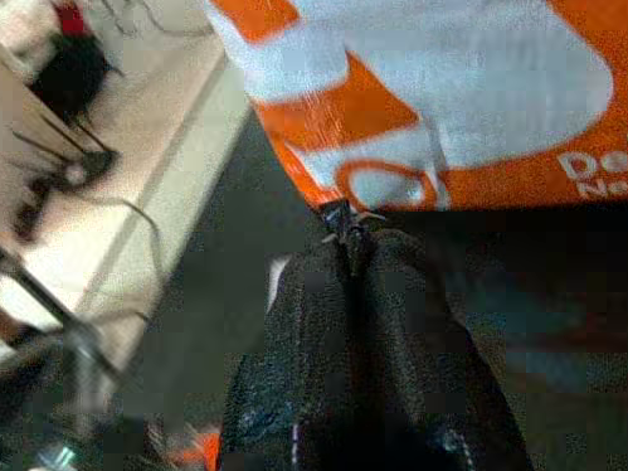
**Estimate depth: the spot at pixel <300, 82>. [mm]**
229

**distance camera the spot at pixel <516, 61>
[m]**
0.175

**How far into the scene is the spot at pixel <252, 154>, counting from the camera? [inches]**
15.6

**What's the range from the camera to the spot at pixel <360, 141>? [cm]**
24.3

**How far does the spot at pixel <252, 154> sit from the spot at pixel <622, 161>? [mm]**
260

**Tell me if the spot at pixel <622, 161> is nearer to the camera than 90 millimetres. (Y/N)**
N

